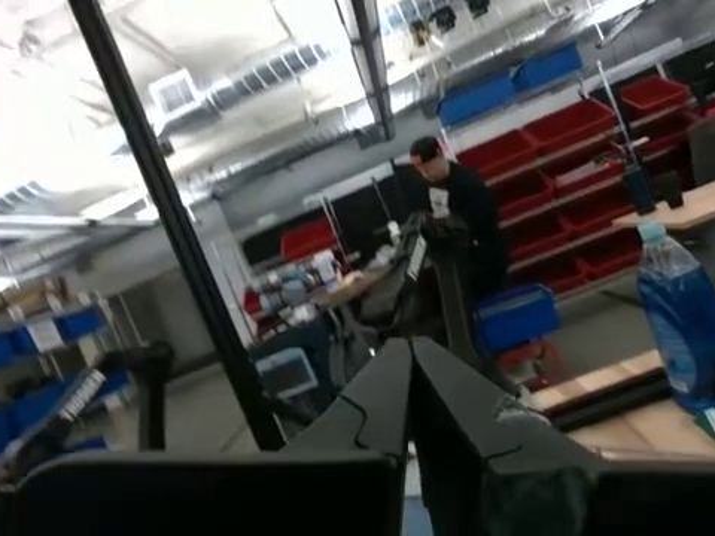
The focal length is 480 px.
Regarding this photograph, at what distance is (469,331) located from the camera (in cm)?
78.9

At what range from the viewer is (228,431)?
398.0cm

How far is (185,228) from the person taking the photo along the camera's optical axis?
2.544 feet

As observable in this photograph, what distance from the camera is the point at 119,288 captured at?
4.34 m

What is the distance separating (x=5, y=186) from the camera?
12.109 feet

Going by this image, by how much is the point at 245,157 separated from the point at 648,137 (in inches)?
129.55

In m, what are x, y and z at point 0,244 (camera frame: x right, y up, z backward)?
(-3.022, 0.196, -4.064)

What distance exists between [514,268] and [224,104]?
2.62 m

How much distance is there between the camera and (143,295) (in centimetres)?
431.7

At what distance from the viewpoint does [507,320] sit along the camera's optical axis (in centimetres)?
257.9

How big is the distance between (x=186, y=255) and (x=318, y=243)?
3.66 metres

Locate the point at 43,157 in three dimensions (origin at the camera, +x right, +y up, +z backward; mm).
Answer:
(-2353, 833, -3603)

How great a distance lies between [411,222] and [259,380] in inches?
14.74

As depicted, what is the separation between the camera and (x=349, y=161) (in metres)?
4.46

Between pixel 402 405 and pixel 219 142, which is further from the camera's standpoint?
pixel 219 142

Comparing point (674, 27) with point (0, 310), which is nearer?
point (0, 310)

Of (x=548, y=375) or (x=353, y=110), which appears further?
(x=353, y=110)

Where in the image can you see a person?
(458,209)
